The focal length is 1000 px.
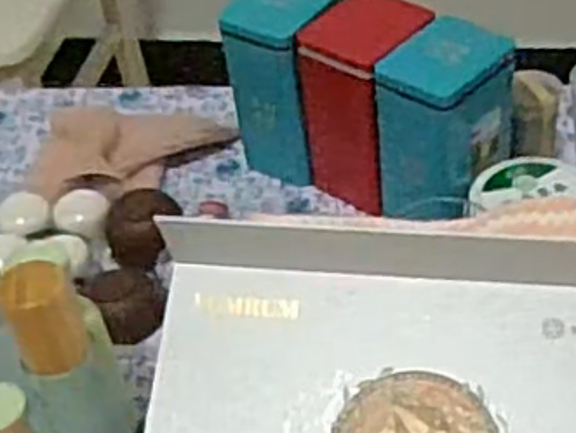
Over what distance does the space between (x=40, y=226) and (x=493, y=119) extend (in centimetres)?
35.0

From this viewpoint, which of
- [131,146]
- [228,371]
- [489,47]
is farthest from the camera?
[131,146]

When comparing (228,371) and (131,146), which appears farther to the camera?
(131,146)

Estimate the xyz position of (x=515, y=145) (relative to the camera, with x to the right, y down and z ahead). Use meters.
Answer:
(0.171, -0.053, 0.746)

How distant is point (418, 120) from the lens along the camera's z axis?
68.2cm

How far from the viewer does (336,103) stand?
0.735 m

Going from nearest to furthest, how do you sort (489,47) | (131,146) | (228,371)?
(228,371)
(489,47)
(131,146)

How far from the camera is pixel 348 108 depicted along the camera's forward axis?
2.387 feet

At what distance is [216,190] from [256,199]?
0.037 m

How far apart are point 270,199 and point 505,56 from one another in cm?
22.6

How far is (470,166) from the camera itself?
702 millimetres

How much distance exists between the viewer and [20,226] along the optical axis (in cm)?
78.2

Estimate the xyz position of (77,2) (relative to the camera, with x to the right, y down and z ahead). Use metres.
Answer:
(-0.320, -0.326, 1.596)

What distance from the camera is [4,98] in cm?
96.1

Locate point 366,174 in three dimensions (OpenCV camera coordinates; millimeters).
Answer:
(60, -31, 758)

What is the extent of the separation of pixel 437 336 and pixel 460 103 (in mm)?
209

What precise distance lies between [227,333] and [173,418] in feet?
0.173

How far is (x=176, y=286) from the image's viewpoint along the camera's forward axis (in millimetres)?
556

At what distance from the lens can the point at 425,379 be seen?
0.512 meters

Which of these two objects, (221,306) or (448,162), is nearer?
(221,306)

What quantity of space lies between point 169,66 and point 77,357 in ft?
4.773

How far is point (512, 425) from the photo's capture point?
1.621ft
